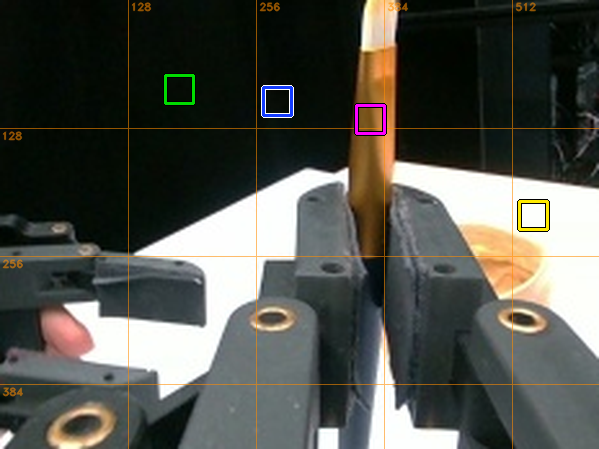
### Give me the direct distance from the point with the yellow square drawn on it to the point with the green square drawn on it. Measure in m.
Approximately 1.083 m

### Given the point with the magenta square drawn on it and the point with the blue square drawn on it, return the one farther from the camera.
The point with the blue square drawn on it

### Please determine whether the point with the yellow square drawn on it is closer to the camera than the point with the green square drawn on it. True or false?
True

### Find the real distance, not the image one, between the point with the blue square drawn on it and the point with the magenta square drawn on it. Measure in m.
Approximately 1.492 m

